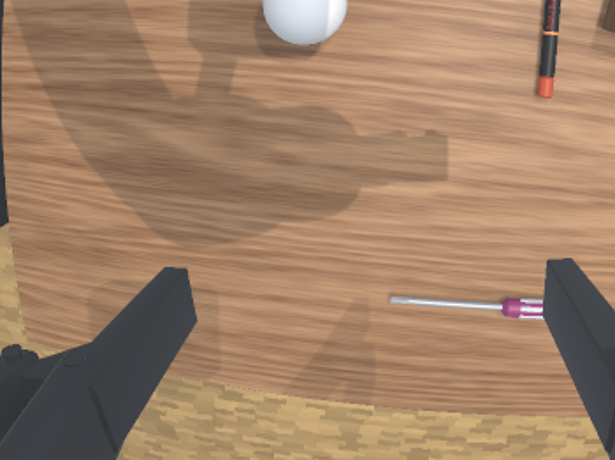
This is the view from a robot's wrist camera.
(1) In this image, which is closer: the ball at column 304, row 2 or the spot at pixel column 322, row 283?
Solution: The ball at column 304, row 2
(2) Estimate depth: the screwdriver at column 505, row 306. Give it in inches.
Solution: 11.5 inches
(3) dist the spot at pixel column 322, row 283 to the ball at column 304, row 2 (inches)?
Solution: 6.1 inches
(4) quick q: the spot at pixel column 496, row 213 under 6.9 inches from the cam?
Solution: No
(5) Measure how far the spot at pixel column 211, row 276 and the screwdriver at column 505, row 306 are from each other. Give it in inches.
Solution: 6.6 inches
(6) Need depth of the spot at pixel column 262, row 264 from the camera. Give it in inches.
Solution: 12.4 inches
